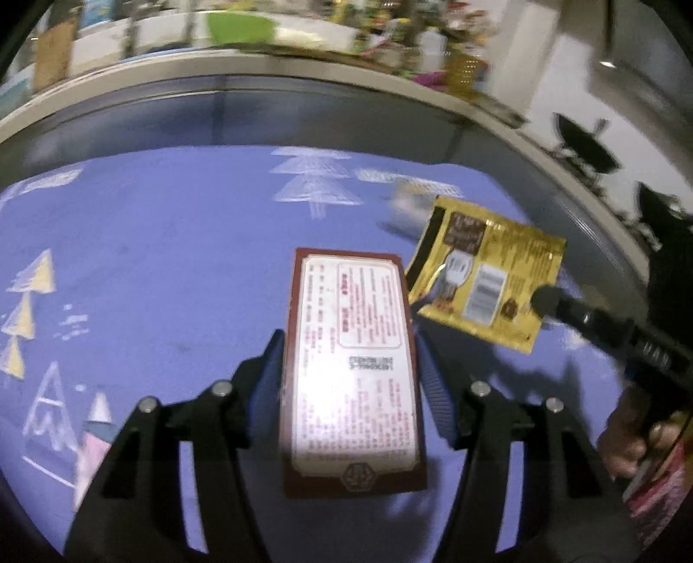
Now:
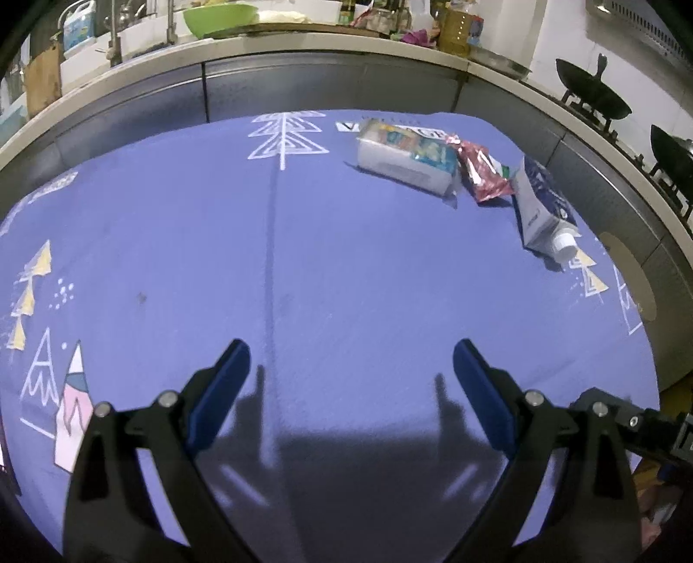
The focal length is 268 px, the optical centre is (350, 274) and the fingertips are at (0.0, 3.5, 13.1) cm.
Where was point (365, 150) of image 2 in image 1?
[401, 215]
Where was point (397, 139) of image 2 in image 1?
[426, 205]
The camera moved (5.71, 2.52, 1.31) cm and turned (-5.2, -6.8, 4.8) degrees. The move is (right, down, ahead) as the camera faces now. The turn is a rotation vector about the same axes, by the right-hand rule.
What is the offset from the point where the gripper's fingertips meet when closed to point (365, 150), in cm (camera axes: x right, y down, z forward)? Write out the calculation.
In image 1: (401, 215)
Lens distortion: small
Corrected for the turn = (401, 215) rotated by (5.2, 6.8, -4.8) degrees = (430, 181)
Parallax in x = 430 - 365 = 65 px
Pixels from centre = 430 - 350 = 80 px
Depth = (focal length * move right - pixels from centre * move ahead) / parallax = (268 * 5.71 - 80 * 1.31) / 65 = (1530.28 - 104.8) / 65 = 1425.48 / 65 = 21.9 cm
Right of the camera ≈ 1.3 cm
Down from the camera ≈ -10.9 cm
From the fingertips = (right, down, depth) - fingertips = (1.3, -10.9, 21.9) - (0.0, 3.5, 13.1) = (1.3, -14.4, 8.8) cm
Between the fingers? no
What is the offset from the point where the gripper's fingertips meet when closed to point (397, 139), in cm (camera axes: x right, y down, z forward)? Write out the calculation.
In image 1: (426, 205)
Lens distortion: large, but it mostly cancels out here
Corrected for the turn = (426, 205) rotated by (5.2, 6.8, -4.8) degrees = (457, 167)
Parallax in x = 457 - 397 = 60 px
Pixels from centre = 457 - 350 = 107 px
Depth = (focal length * move right - pixels from centre * move ahead) / parallax = (268 * 5.71 - 107 * 1.31) / 60 = (1530.28 - 140.17) / 60 = 1390.11 / 60 = 23.2 cm
Right of the camera ≈ 4.5 cm
Down from the camera ≈ -13.0 cm
From the fingertips = (right, down, depth) - fingertips = (4.5, -13.0, 23.2) - (0.0, 3.5, 13.1) = (4.5, -16.5, 10.1) cm
Between the fingers? no
